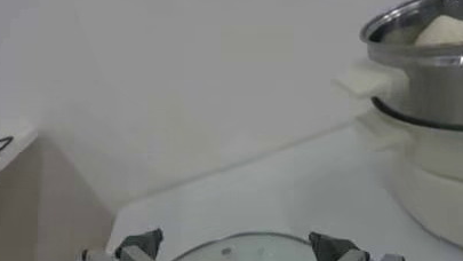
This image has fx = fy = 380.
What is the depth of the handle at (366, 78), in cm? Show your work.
Physical size ≈ 7.2 cm
Opposite edges: (336, 78), (407, 78)
Apparent size = 407 − 336 = 71 px
Distance from the camera = focal length × physical size / apparent size = 380 × 7.2 / 71 = 38.5 cm
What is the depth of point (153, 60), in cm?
65.8
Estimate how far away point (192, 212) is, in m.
0.636
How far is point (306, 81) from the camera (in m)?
0.682
